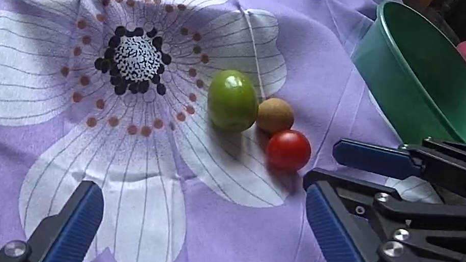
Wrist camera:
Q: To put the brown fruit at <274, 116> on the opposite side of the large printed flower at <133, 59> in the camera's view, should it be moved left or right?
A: Left
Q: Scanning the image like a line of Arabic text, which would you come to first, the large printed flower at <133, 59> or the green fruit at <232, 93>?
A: The green fruit
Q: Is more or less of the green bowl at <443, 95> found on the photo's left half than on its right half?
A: Less
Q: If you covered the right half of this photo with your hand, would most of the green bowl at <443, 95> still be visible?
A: No
